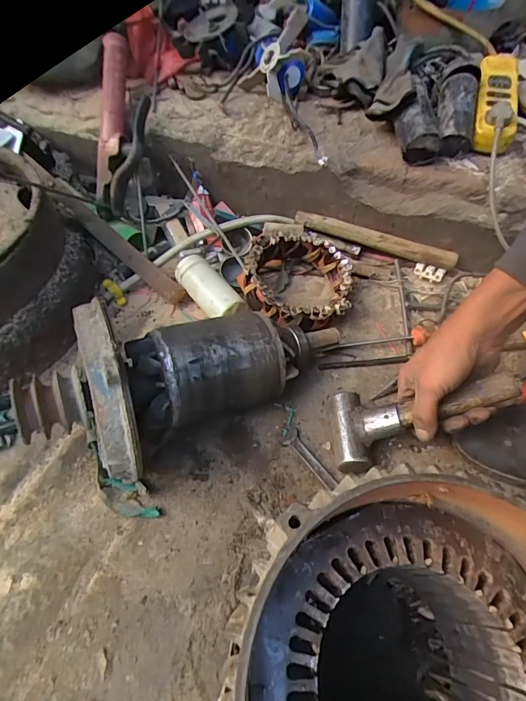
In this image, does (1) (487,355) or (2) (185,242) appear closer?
(1) (487,355)

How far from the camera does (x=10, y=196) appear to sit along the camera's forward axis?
61.7 centimetres

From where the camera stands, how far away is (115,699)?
0.351m

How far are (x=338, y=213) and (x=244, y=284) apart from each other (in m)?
0.215

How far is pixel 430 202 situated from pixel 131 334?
48.9 cm

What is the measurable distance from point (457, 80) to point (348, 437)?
540 mm

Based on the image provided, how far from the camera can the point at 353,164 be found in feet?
1.980

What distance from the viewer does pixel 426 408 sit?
0.401 m

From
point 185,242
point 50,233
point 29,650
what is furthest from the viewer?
point 185,242

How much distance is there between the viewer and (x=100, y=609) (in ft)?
1.281

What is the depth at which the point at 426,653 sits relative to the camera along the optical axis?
13.68 inches

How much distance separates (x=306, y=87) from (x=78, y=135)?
1.396 ft

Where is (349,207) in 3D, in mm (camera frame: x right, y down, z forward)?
(138, -229, 639)

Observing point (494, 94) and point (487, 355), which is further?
point (494, 94)

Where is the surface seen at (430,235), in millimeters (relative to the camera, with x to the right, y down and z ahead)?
(263, -180, 627)

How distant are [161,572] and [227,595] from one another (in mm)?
72

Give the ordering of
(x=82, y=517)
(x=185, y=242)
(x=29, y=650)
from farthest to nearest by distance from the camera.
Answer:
(x=185, y=242), (x=82, y=517), (x=29, y=650)

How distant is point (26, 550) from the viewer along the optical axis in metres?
0.422

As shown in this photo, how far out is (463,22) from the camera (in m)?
0.673

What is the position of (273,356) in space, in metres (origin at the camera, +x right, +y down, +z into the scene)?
(0.012, 0.006, 0.447)

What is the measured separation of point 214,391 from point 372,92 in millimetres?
555

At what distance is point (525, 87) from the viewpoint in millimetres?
657

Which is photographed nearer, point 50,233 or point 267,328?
point 267,328
